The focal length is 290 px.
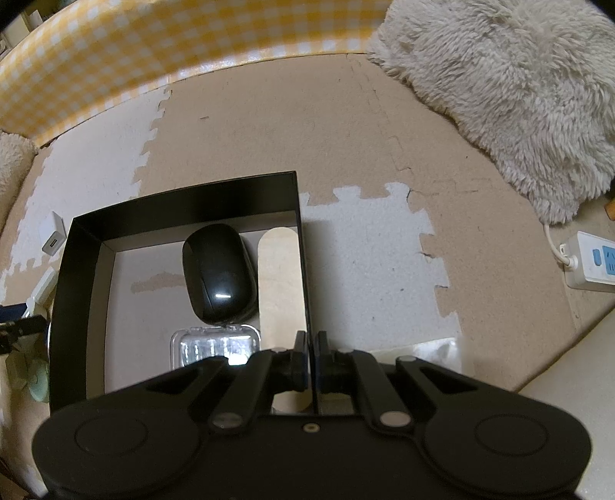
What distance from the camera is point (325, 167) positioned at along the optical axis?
0.864 feet

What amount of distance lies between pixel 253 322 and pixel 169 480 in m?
0.176

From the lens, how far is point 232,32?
298 mm

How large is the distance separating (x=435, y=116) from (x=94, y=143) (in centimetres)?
49.5

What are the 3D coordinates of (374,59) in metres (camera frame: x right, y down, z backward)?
(0.090, -0.305, -0.334)

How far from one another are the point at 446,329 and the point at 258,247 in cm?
15.9

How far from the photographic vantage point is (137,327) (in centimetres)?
21.0

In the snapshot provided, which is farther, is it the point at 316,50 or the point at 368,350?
the point at 316,50

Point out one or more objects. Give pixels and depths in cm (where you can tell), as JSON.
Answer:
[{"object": "fluffy cream rug", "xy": [507, 88], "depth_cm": 18.1}, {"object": "black mouse", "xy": [219, 273], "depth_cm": 19.3}, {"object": "black box", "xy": [192, 200], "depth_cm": 19.1}, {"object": "clear plastic case", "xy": [215, 346]}, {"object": "white power strip", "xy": [592, 265]}]

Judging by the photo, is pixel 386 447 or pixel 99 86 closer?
pixel 386 447

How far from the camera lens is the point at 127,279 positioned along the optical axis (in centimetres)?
22.7

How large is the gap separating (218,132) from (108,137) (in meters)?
0.209

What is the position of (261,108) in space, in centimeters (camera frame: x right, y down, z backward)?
(-6.4, -19.2, -30.6)

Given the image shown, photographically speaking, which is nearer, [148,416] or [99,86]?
[148,416]

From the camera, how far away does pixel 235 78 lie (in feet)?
1.120

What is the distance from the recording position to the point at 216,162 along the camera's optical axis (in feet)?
0.903

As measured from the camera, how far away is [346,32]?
1.074 feet

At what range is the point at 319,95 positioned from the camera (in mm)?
310
